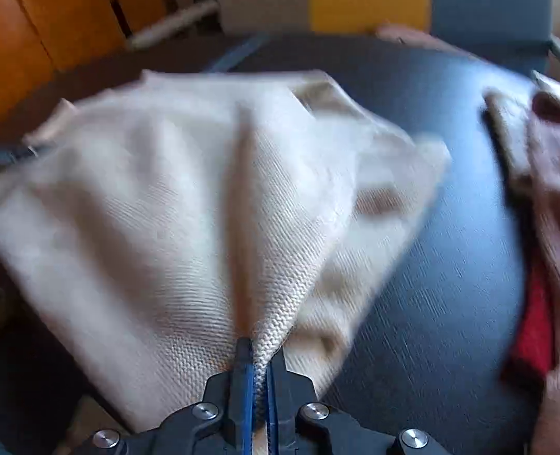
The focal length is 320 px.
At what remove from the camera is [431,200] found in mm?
200

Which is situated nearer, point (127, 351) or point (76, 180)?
point (127, 351)

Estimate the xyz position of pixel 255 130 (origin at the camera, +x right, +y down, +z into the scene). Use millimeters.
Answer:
(-15, -63, 203)

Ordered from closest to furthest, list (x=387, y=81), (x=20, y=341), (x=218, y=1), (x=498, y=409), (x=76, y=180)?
(x=498, y=409) → (x=20, y=341) → (x=76, y=180) → (x=387, y=81) → (x=218, y=1)

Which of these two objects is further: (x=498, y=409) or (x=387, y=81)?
(x=387, y=81)

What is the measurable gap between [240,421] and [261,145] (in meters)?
0.154

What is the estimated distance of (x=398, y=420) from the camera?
12.3cm

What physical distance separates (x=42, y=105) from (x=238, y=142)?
56.1 cm

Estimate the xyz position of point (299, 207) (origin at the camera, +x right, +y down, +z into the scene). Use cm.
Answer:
(1.0, -1.0, 16.1)

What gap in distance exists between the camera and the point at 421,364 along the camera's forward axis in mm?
139

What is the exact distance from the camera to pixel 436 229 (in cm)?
18.5

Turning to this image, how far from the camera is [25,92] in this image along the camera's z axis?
841 mm

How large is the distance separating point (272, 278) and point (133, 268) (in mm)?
76

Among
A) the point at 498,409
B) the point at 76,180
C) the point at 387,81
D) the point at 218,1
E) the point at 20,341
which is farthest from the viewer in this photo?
the point at 218,1

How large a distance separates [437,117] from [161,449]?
30.8 centimetres

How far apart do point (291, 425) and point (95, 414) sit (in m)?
0.121

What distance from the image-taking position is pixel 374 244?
17.9 cm

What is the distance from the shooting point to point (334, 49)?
1.267 ft

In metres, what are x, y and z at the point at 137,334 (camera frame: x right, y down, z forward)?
(-0.068, 0.050, 0.136)

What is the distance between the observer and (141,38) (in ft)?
2.467

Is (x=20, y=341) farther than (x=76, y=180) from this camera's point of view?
No

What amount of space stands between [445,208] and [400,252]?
0.170ft

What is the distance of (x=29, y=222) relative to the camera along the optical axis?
19.8cm
